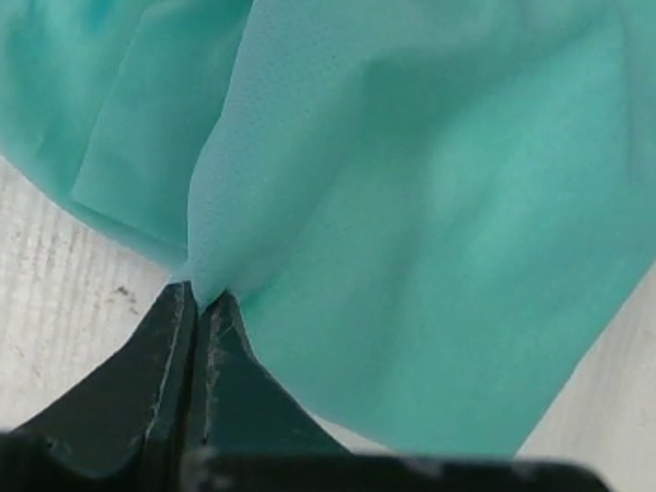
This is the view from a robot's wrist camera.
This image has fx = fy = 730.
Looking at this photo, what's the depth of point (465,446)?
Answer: roughly 0.264 m
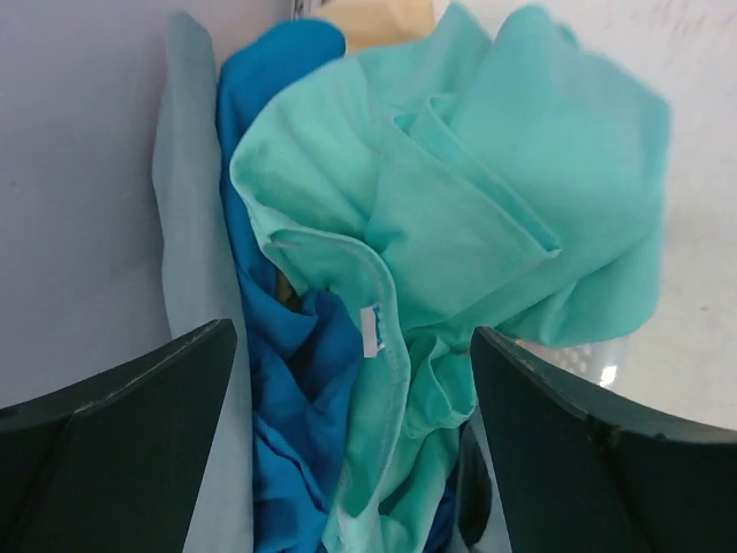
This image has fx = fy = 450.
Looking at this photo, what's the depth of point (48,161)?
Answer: roughly 0.223 m
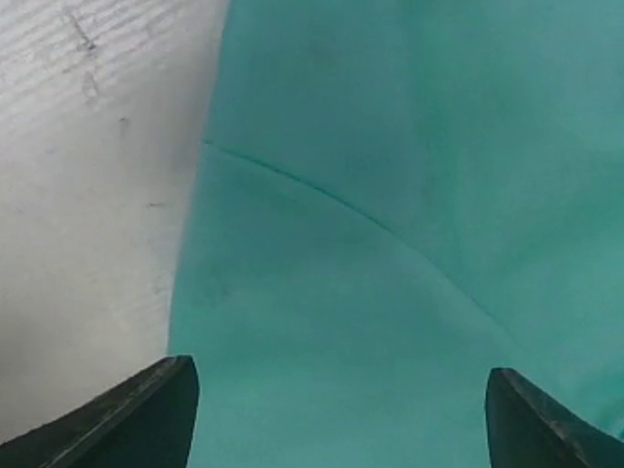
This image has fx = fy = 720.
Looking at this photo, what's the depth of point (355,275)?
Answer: roughly 0.228 m
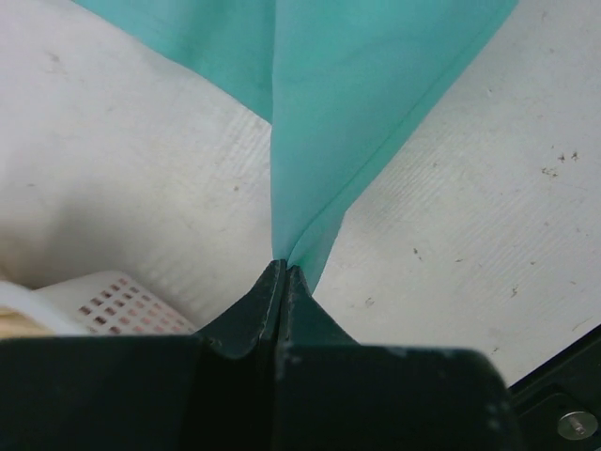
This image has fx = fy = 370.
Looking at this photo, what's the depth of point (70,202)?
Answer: roughly 0.277 m
